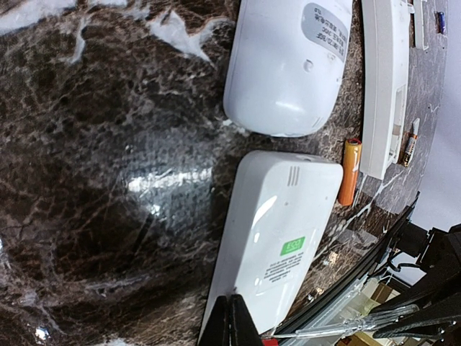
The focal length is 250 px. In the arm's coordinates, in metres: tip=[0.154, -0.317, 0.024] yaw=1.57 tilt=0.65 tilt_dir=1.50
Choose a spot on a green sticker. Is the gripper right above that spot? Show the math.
Green sticker: at (293, 245)
Going straight down, the gripper lands at: (209, 283)
Error right in the picture ~ 0.033 m
Error up in the picture ~ 0.017 m
Picture right, in the arm's axes = (cos(yaw), sin(yaw)) = (cos(1.57), sin(1.57)) = (0.001, 1.000)
Picture up, in the arm's axes = (-sin(yaw), cos(yaw)) = (-1.000, 0.001)
Move = error right * picture right + error up * picture up = 0.033 * (0.001, 1.000) + 0.017 * (-1.000, 0.001) = (-0.017, 0.033) m
Goal = tip + move = (0.154, -0.317) + (-0.017, 0.033) = (0.137, -0.284) m
Distance to move = sqrt((-0.017)**2 + 0.033**2) = 0.037 m
Lined up (within 0.02 m)? 0.037 >= 0.02, so no
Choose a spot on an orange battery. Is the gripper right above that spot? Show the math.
Orange battery: at (353, 149)
Going straight down, the gripper lands at: (209, 283)
Error right in the picture ~ 0.095 m
Error up in the picture ~ 0.044 m
Picture right, in the arm's axes = (cos(yaw), sin(yaw)) = (cos(1.57), sin(1.57)) = (0.001, 1.000)
Picture up, in the arm's axes = (-sin(yaw), cos(yaw)) = (-1.000, 0.001)
Move = error right * picture right + error up * picture up = 0.095 * (0.001, 1.000) + 0.044 * (-1.000, 0.001) = (-0.044, 0.095) m
Goal = tip + move = (0.154, -0.317) + (-0.044, 0.095) = (0.110, -0.222) m
Distance to move = sqrt((-0.044)**2 + 0.095**2) = 0.105 m
Lined up (within 0.02 m)? 0.105 >= 0.02, so no
